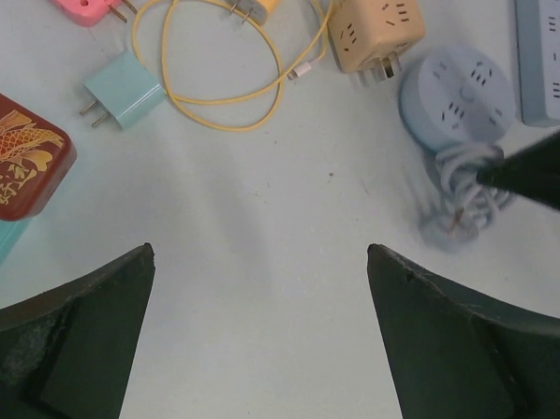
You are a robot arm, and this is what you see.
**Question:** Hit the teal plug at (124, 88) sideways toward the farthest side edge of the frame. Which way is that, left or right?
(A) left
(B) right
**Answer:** (B)

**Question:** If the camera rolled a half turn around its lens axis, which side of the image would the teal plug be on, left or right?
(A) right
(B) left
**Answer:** (A)

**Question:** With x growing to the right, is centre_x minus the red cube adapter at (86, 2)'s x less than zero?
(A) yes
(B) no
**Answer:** (B)

